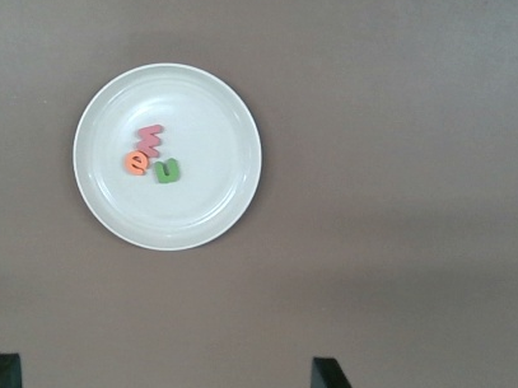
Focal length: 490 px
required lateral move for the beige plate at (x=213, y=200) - Right.
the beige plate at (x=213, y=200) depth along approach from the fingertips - 15.2 in.
